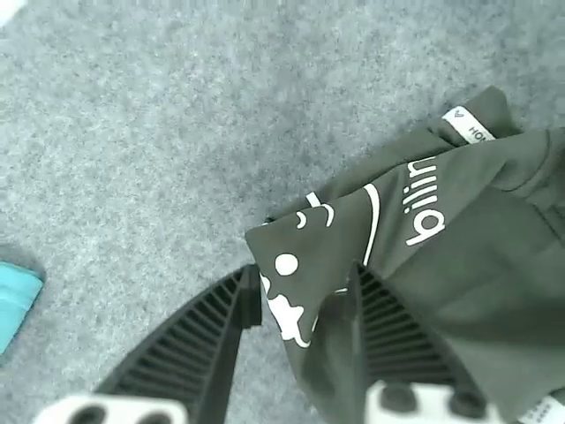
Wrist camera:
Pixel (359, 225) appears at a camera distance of 0.195 metres.
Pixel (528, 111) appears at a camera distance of 0.226 metres.
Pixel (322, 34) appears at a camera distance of 0.247 metres.
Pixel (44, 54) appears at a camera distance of 0.267 metres.
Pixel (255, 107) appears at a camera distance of 0.245 metres.
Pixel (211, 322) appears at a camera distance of 0.101 metres.
